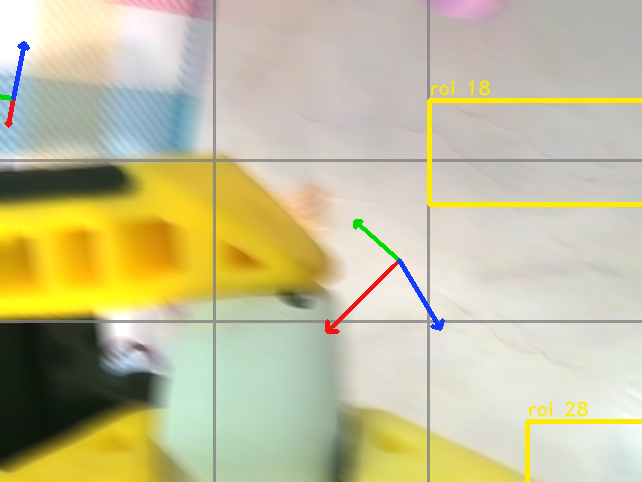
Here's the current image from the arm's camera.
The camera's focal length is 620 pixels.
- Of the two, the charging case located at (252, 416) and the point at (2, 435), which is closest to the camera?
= charging case located at (252, 416)
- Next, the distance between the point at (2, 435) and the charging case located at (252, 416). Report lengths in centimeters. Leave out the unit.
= 8.6
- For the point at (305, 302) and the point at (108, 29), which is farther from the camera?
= point at (108, 29)
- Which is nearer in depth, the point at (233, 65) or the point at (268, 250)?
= point at (268, 250)
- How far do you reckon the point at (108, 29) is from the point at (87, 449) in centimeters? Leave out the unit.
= 64.4
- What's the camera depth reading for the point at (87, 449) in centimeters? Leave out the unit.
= 7.6
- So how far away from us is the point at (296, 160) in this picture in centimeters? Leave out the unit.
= 47.3
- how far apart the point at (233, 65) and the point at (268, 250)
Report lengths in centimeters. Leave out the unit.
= 50.0
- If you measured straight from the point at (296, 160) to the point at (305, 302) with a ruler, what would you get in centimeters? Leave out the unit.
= 38.4
